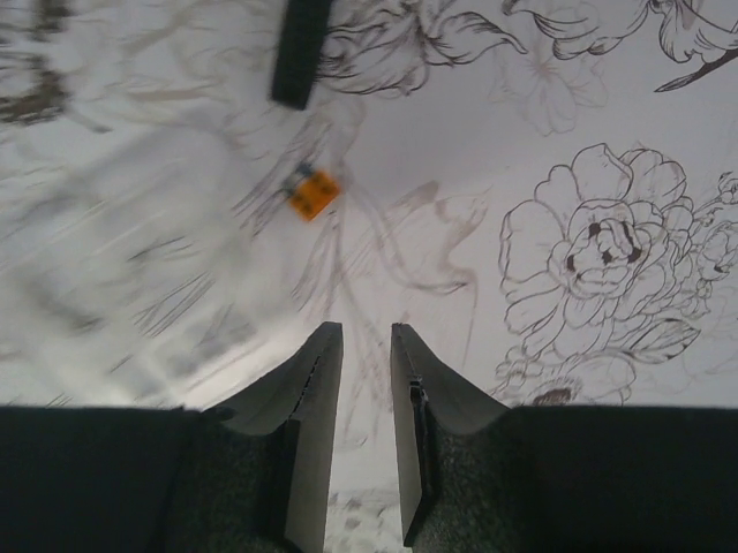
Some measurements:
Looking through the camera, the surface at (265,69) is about 16.4 cm away.
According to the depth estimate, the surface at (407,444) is 9.0 cm from the camera.
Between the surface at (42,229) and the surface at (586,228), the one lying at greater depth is the surface at (586,228).
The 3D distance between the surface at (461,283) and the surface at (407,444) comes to 12.6 cm.
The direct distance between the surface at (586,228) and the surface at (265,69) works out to 15.7 cm.
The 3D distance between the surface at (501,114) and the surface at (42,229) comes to 18.3 cm.
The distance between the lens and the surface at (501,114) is 18.7 cm.
